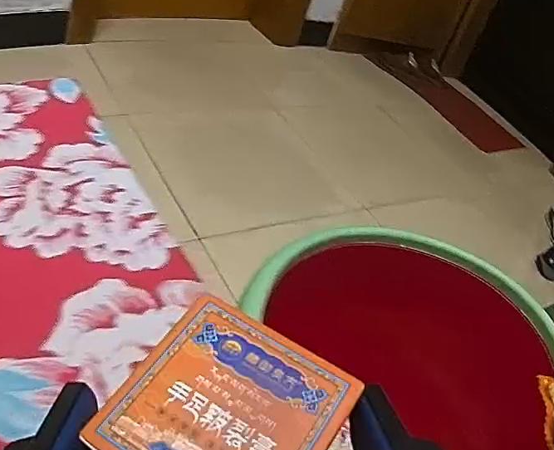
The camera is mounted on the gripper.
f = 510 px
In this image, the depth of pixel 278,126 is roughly 1.552 meters.
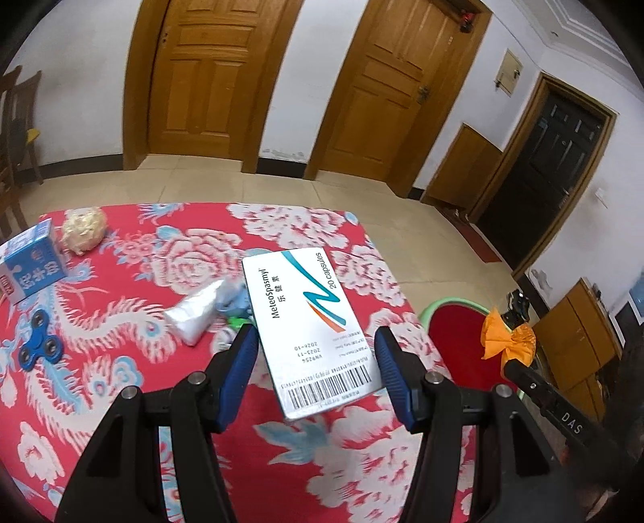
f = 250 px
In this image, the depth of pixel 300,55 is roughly 1.060 meters.
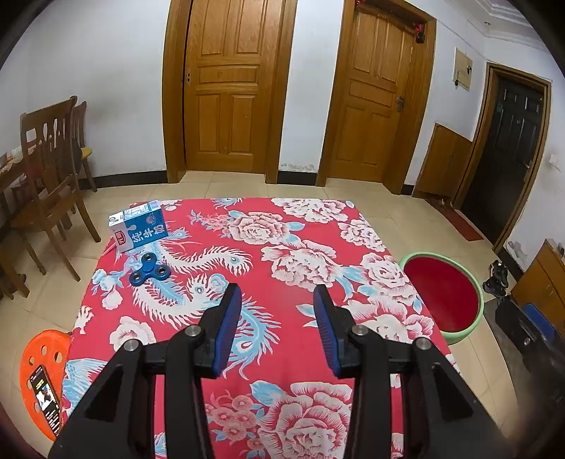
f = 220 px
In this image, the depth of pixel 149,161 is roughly 1.602 meters.
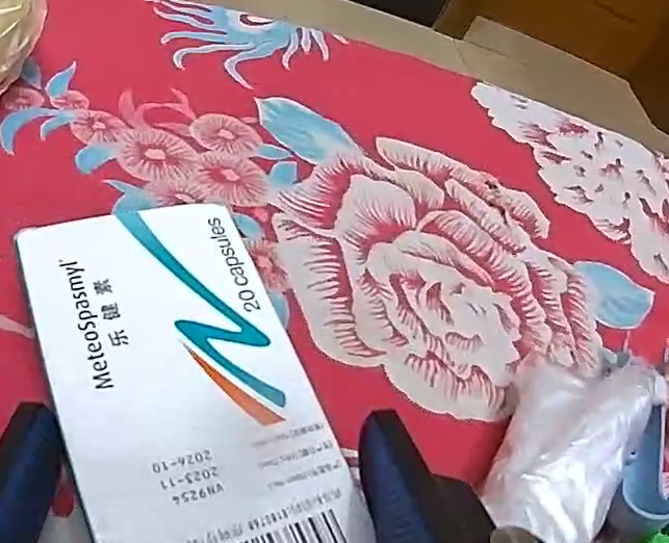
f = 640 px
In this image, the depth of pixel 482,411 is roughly 0.169 meters.
